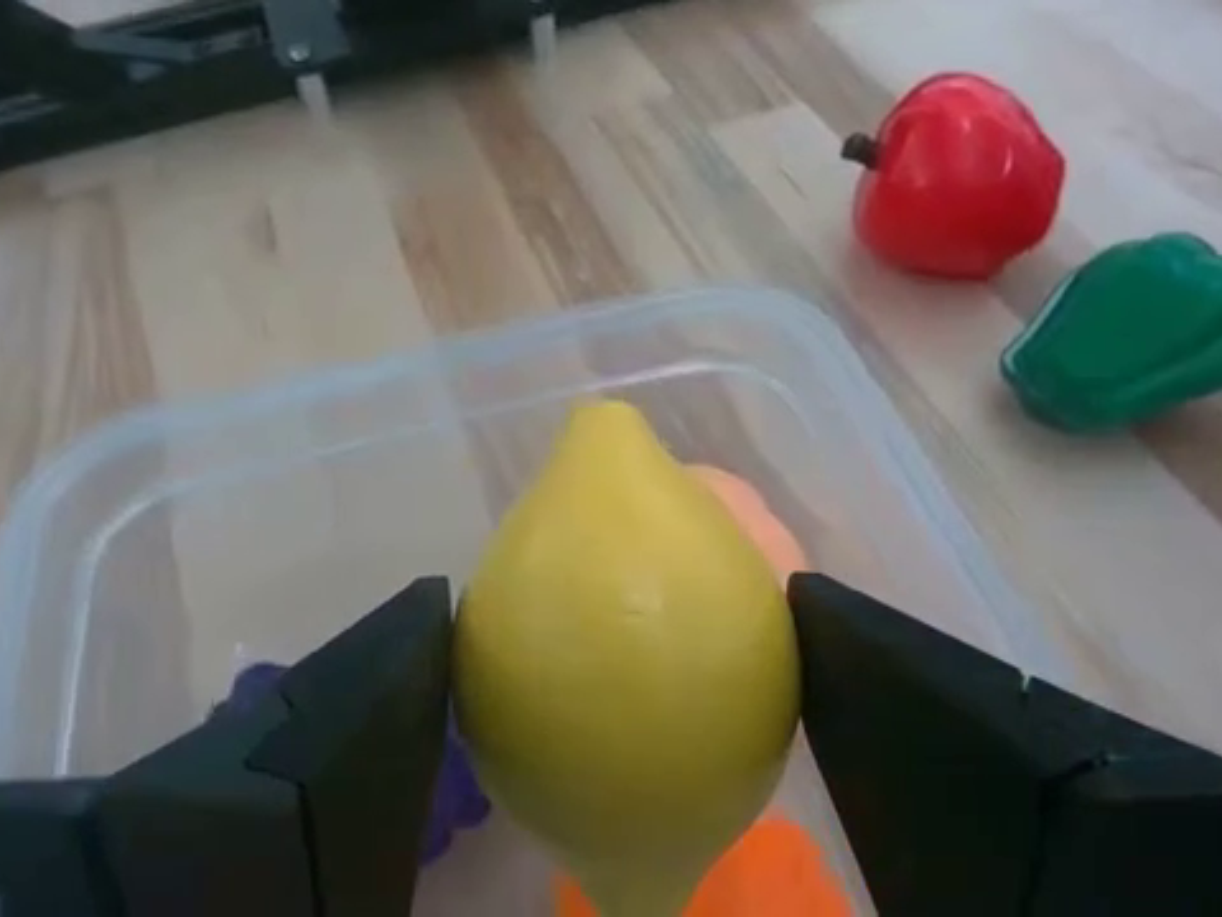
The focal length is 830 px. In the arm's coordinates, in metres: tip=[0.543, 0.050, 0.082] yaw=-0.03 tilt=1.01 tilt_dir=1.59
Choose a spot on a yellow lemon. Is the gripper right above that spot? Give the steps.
Yellow lemon: at (622, 668)
Going straight down, the gripper lands at: (625, 603)
Offset right in the image ≈ -0.002 m
Offset up in the image ≈ -0.016 m
Image right, in the arm's axes = (cos(yaw), sin(yaw)) = (cos(-0.03), sin(-0.03)) = (1.000, -0.030)
Image up, in the arm's axes = (-sin(yaw), cos(yaw)) = (0.030, 1.000)
Move = offset right × image right + offset up × image up = -0.002 × (1.000, -0.030) + (-0.016) × (0.030, 1.000) = (-0.002, -0.016) m
Goal = tip + move = (0.543, 0.050) + (-0.002, -0.016) = (0.541, 0.034) m
Length of the move = √((-0.002)² + (-0.016)²) = 0.016 m
Lined up (within 0.02 m)? 0.016 < 0.02, so yes
